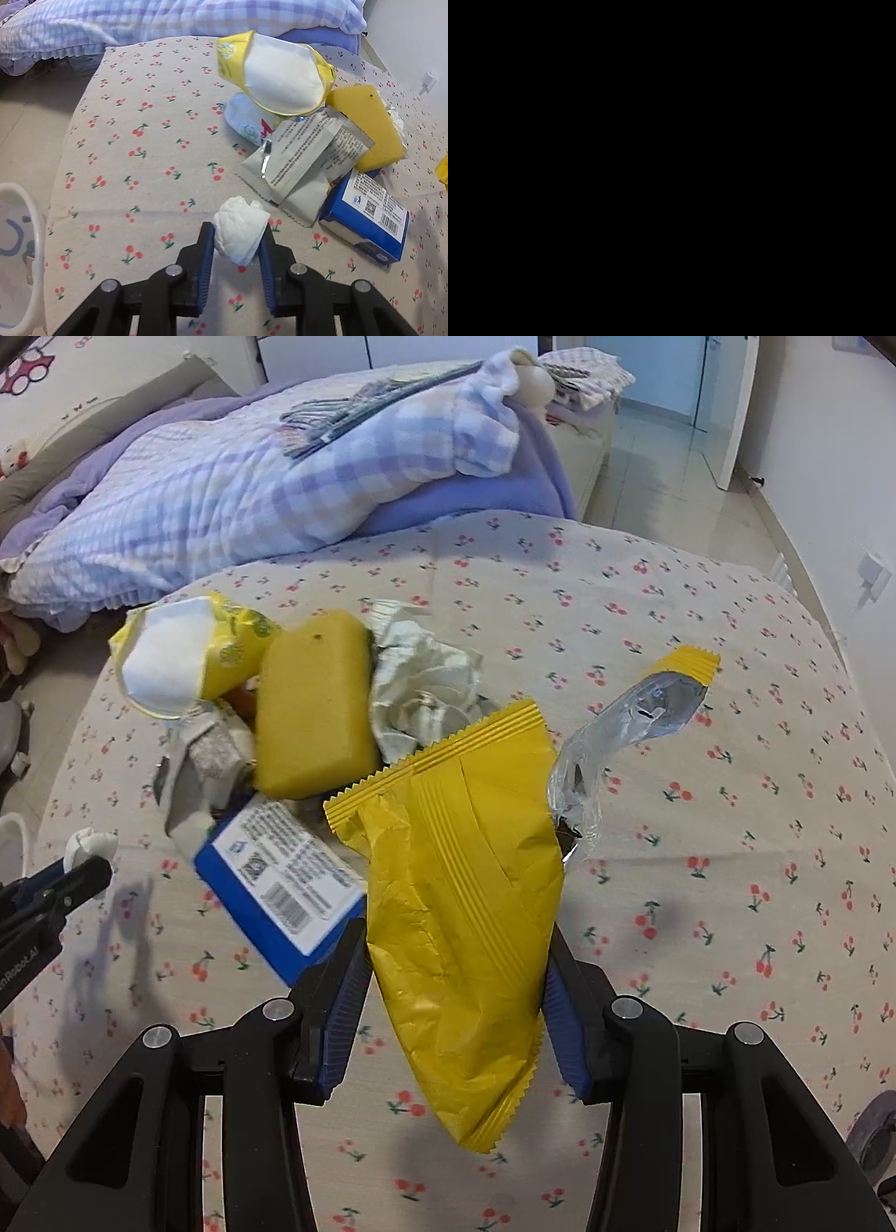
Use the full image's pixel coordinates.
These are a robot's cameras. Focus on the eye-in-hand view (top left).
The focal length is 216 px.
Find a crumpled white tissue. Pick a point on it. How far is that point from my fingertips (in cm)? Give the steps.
Where the fingertips would meet: pixel (235, 232), depth ≈ 13.1 cm
Crumpled white tissue: pixel (240, 231), depth ≈ 11.1 cm
Forward = object depth - fingertip depth = 11.1 - 13.1 = -2.0 cm
Right of the fingertips ≈ 0.3 cm
Down from the fingertips ≈ -0.5 cm
Straight-line distance = √(forward² + right² + down²) = √((-2.0)² + 0.3² + (-0.5)²) = 2.1 cm
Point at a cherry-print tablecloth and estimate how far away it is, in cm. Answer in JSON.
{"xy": [132, 151], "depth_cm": 18.5}
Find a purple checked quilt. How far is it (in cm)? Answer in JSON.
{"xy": [160, 1], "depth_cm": 31.0}
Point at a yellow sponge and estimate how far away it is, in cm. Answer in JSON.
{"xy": [370, 127], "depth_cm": 17.3}
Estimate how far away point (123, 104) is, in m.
0.219
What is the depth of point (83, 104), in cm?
22.1
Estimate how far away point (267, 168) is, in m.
0.172
